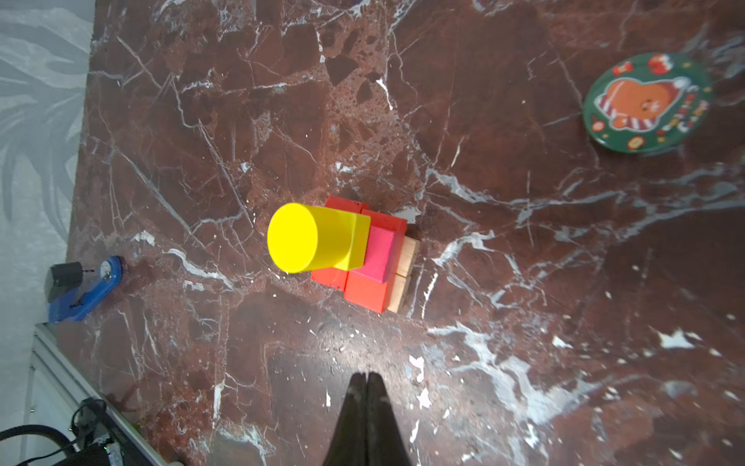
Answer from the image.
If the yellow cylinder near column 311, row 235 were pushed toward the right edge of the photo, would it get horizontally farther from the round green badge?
No.
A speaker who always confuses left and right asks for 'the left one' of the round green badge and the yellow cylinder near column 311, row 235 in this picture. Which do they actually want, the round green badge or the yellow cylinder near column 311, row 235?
The round green badge.
